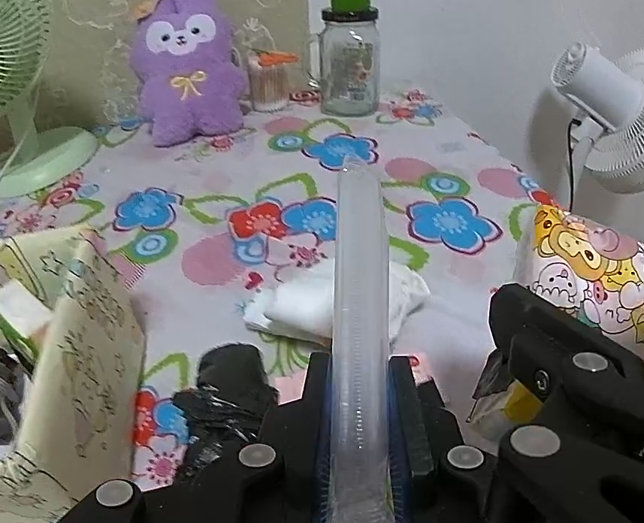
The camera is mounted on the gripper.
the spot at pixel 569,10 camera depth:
69.3cm
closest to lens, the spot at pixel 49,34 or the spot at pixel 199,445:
The spot at pixel 199,445
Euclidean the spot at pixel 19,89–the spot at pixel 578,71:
77.6cm
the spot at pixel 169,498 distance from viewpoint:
7.3cm
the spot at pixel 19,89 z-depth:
41.1cm
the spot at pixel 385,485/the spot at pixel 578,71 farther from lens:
The spot at pixel 578,71
